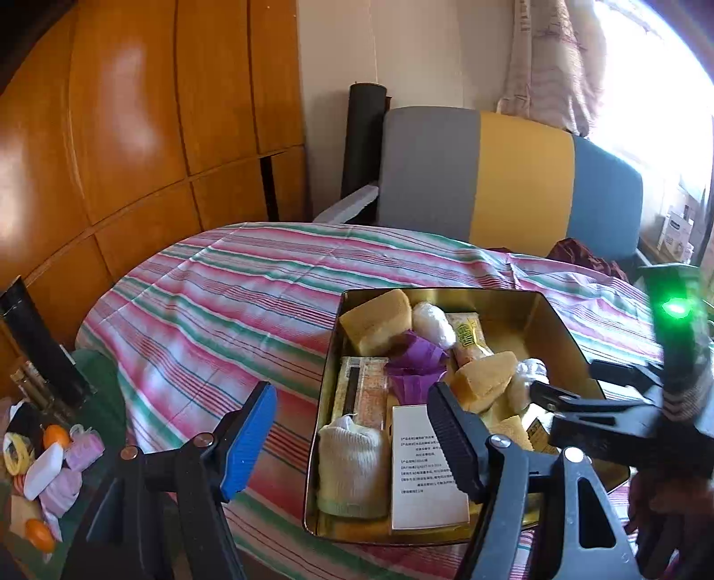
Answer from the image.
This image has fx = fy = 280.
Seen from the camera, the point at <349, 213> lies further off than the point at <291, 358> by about 50 cm.
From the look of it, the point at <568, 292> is 39 cm from the camera.
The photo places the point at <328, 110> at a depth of 112 cm.
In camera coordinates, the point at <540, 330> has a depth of 31 cm.
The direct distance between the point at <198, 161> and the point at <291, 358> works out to 84 cm.
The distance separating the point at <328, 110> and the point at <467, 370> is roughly 143 cm.
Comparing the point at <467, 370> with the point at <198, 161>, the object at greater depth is the point at <198, 161>.
